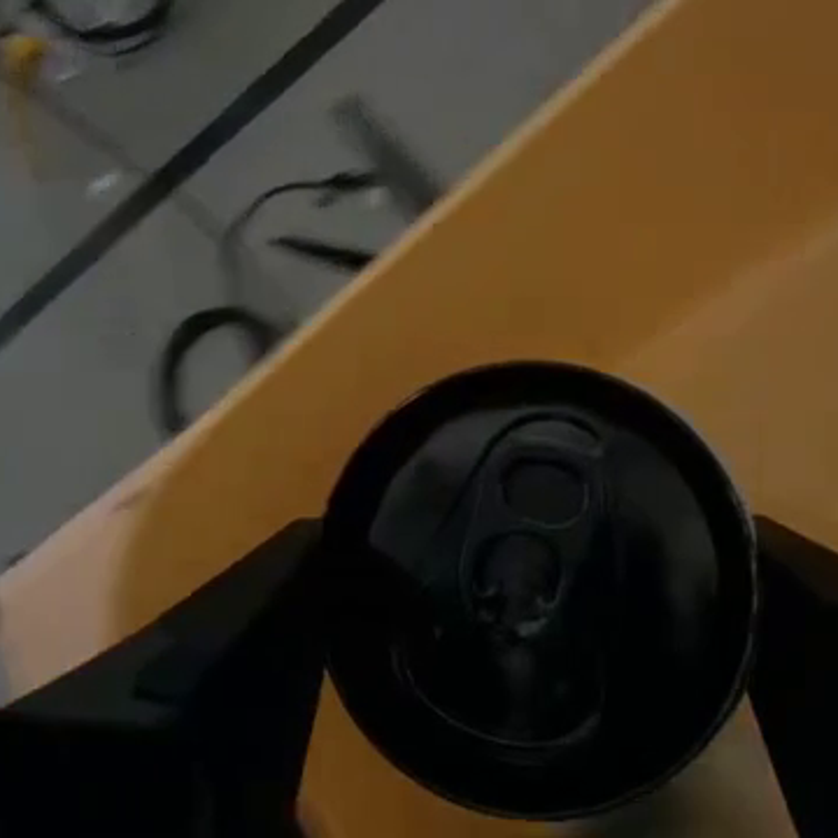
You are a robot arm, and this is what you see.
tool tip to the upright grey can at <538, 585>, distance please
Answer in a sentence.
The gap is 19mm.
